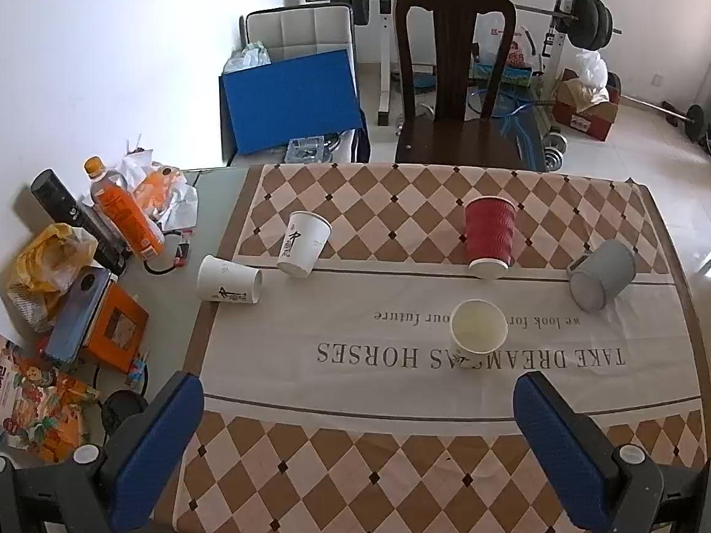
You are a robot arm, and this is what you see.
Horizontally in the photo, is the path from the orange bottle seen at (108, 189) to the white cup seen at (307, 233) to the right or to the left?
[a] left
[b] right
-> [b] right
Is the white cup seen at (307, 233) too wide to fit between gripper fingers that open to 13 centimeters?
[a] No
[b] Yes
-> [a] No
